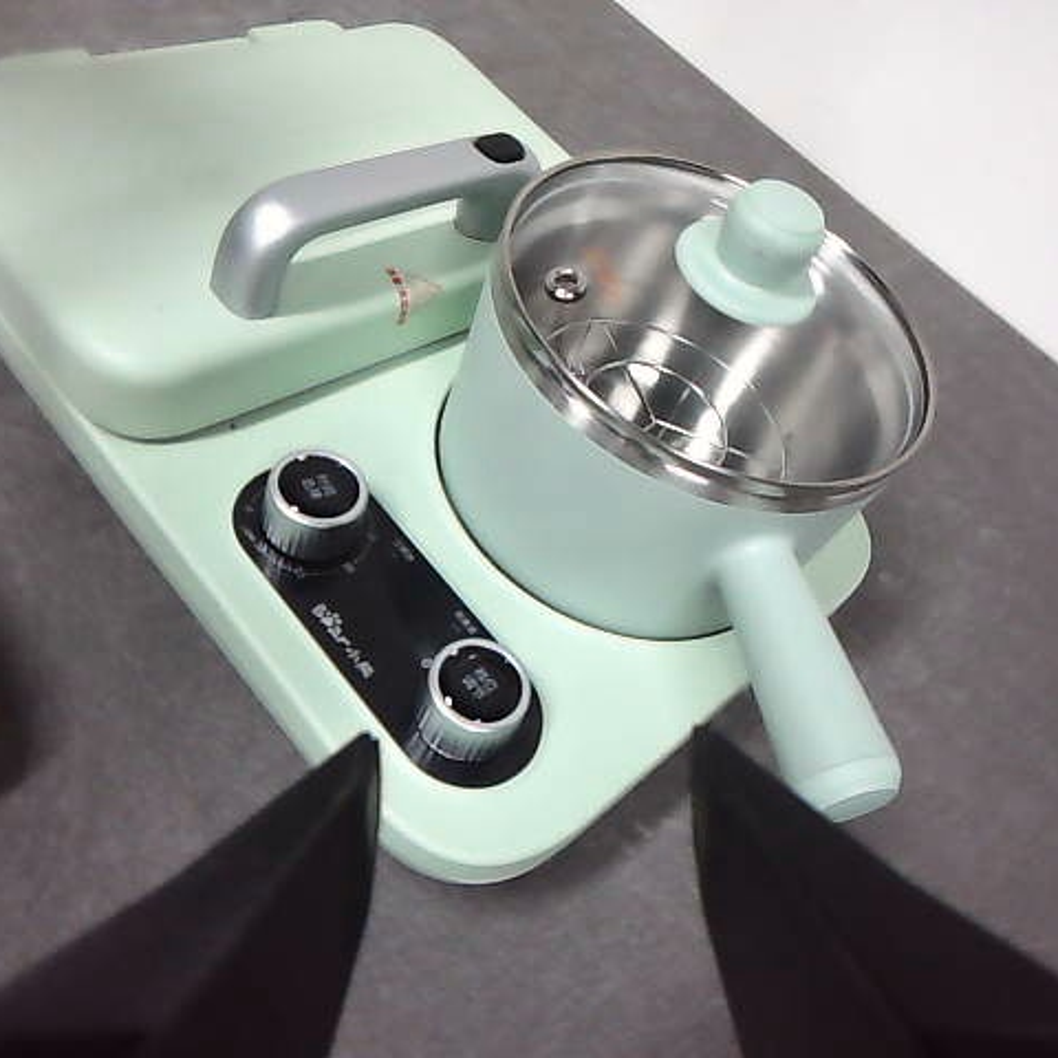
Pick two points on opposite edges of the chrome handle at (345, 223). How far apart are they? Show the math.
Physical size ≈ 12.8 cm
Edge pixels: (212, 269), (533, 159)
Apparent size = √((533 − 212)² + (269 − 159)²) = 339 px
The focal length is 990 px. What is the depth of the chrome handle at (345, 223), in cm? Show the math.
Depth = focal length × physical size ÷ apparent size = 990 × 12.8 ÷ 339 = 37.4 cm
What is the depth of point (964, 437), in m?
0.60
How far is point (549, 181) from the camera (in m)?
0.33
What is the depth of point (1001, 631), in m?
0.51
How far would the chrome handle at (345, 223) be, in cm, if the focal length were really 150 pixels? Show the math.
Depth = focal length × physical size ÷ apparent size = 150 × 12.8 ÷ 339 = 5.7 cm
